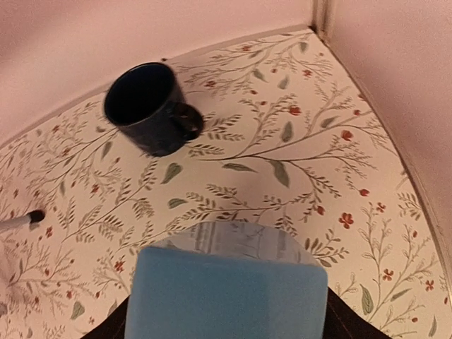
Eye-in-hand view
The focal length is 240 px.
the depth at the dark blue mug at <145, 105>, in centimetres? Looks like 29.1 centimetres.
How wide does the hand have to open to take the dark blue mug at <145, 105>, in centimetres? It's about 7.4 centimetres across.
